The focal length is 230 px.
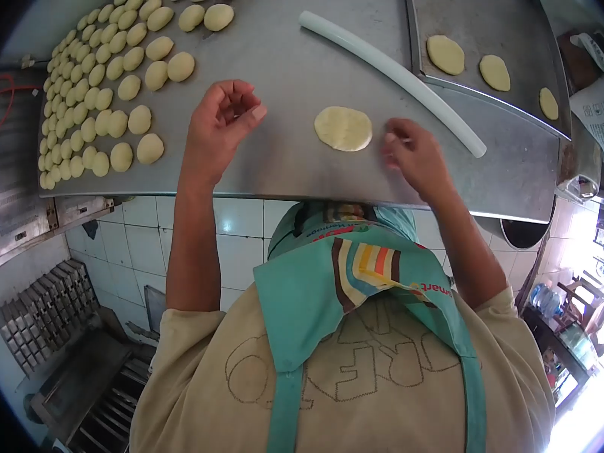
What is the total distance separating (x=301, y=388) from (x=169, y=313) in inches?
8.82

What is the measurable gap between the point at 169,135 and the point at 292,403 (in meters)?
0.493

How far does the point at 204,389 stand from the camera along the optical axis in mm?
154

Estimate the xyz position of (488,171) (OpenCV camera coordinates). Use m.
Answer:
(0.375, -0.111, 0.347)

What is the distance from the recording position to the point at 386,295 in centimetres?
23.5

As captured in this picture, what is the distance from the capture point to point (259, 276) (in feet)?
0.778

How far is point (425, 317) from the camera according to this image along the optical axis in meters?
0.188

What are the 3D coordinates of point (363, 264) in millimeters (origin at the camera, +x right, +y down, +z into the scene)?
(76, 47, 277)

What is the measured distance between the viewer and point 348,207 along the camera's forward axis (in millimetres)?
465

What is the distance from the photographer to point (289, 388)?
150 mm

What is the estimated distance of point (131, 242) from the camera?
5.207 feet

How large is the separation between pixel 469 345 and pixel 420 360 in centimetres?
6.3

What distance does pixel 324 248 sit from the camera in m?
0.259

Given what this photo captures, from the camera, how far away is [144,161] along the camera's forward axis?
0.387m

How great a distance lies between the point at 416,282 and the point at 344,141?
241 mm

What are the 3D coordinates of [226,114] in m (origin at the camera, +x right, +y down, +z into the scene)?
(-0.103, -0.149, 0.275)
